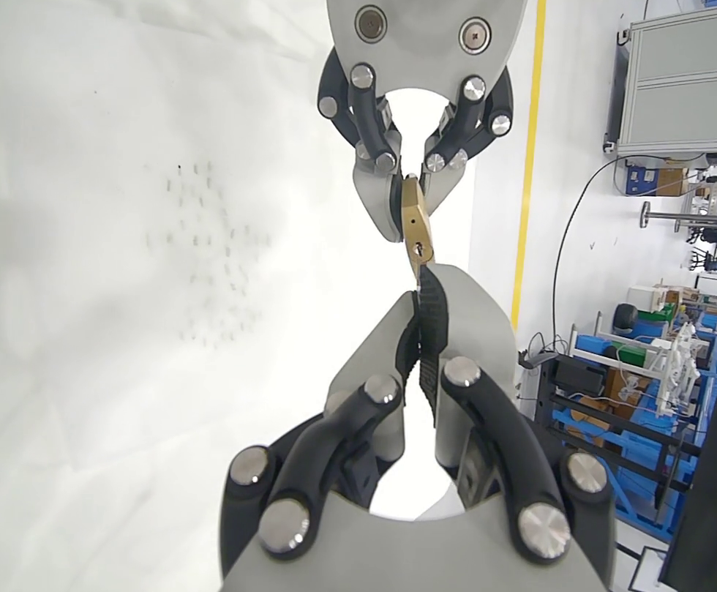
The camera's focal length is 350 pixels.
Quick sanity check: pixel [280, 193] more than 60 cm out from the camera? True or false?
false
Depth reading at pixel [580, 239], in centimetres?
254
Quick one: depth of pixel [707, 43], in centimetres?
198
